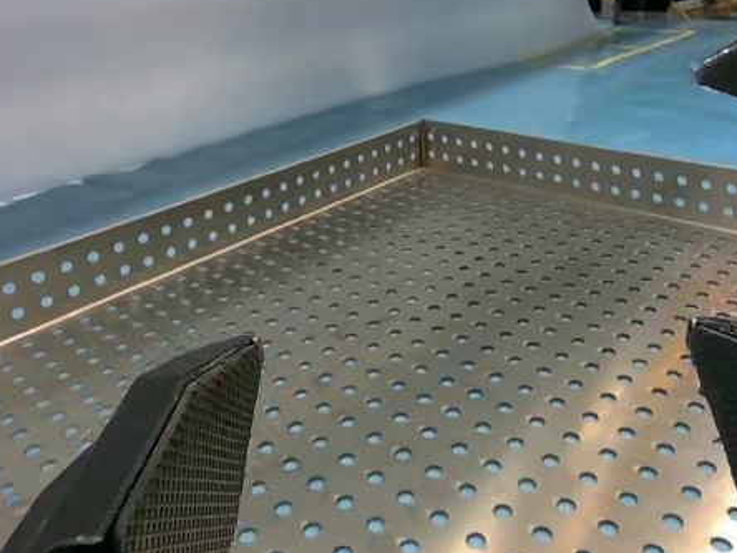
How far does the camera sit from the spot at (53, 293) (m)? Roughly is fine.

about 0.37 m

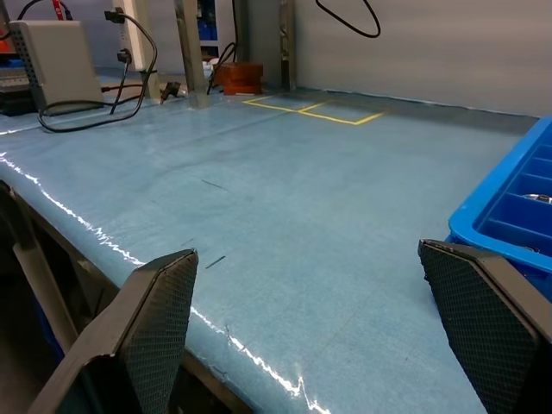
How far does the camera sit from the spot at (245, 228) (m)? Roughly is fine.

about 0.31 m

